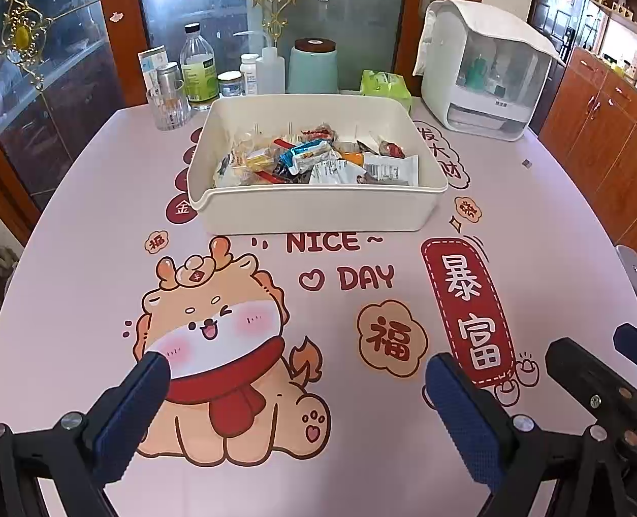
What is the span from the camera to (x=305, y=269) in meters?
0.37

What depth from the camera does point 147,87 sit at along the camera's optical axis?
56.2cm

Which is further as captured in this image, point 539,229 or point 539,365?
point 539,229

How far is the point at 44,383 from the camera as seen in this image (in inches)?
9.67

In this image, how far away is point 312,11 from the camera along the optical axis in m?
0.54

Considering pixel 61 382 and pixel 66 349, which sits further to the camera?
pixel 66 349

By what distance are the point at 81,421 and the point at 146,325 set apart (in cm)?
28.7

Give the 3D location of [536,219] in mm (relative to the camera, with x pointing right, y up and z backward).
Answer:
(401, 74, -469)

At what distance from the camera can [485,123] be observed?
0.59 metres

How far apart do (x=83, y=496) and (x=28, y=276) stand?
0.50 m

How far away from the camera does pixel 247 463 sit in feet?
0.79

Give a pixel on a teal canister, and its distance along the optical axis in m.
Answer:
[313, 65], 0.549 m

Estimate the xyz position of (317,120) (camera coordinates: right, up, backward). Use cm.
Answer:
(0.2, 24.0, -50.8)

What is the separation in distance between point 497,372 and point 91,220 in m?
0.61

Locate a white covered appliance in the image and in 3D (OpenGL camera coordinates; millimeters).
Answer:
(484, 70), at (351, 387, -493)

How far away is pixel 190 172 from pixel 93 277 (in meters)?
0.20

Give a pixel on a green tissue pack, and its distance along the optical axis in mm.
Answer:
(385, 85), 562 mm

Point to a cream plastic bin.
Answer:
[317,212]

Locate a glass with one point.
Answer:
(168, 106)

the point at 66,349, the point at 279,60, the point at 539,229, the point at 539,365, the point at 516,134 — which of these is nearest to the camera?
the point at 66,349

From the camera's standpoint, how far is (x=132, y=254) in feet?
1.20

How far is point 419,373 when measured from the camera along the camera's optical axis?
305 mm
